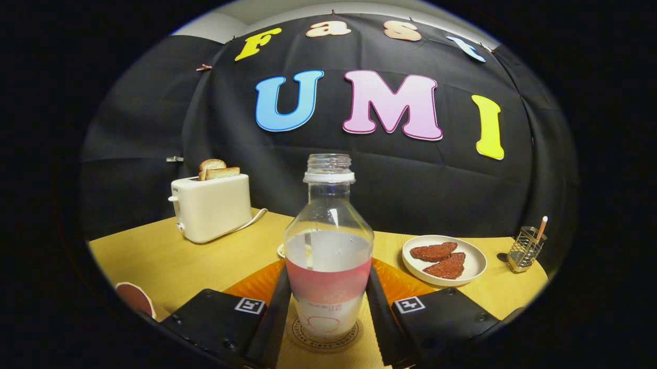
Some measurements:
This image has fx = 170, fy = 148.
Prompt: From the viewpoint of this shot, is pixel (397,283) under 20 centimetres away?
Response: Yep.

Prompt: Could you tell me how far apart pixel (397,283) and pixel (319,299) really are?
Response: The estimated distance from pixel (319,299) to pixel (397,283) is 5.4 centimetres.

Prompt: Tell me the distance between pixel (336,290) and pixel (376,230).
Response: The estimated distance from pixel (376,230) to pixel (336,290) is 52.2 centimetres.

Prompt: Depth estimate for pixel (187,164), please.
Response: From the look of it, pixel (187,164) is 82.5 centimetres from the camera.

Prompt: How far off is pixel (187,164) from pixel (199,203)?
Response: The distance from pixel (199,203) to pixel (187,164) is 83.0 centimetres.

